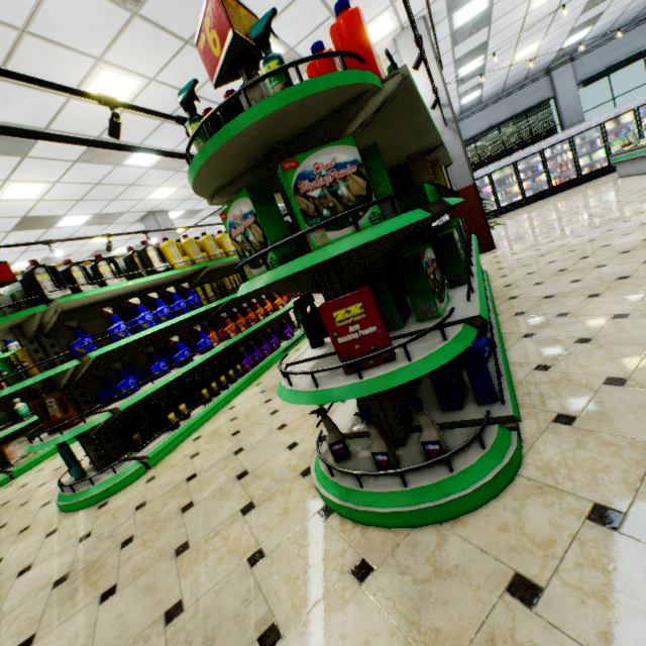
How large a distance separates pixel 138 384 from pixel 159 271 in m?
1.48

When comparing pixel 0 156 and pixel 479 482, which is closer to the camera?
pixel 479 482

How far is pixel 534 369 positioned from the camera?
2.32 m

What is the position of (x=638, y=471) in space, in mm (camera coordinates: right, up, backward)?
(1306, -616, -1337)

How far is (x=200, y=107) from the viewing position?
6.46m

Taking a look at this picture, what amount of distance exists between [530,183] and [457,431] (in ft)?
54.3

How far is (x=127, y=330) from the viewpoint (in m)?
3.71

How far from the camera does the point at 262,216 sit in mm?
1501

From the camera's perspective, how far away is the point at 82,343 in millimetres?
3445

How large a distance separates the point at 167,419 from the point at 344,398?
3.13m

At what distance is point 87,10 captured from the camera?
12.4 ft

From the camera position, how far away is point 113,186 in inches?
320

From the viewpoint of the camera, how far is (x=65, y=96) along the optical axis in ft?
15.9

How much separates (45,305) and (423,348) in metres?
3.47

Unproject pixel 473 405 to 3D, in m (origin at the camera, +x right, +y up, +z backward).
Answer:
(0.91, -0.50, -1.95)

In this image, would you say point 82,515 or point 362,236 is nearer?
point 362,236

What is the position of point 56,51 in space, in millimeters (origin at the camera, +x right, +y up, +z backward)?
(-3403, 3455, -4117)

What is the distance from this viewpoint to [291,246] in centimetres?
158

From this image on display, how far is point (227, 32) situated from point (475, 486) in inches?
89.1

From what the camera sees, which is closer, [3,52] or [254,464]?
[254,464]

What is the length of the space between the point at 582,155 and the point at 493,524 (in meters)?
17.9

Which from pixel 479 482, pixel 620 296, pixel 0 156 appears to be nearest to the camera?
pixel 479 482

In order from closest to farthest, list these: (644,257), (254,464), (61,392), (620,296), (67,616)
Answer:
1. (67,616)
2. (254,464)
3. (620,296)
4. (61,392)
5. (644,257)
